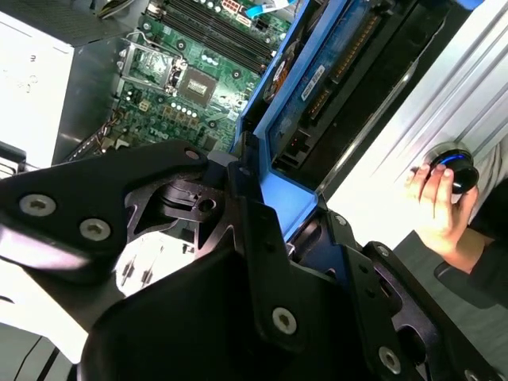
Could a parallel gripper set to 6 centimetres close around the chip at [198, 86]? yep
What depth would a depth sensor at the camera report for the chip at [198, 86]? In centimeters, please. 40.1 centimetres
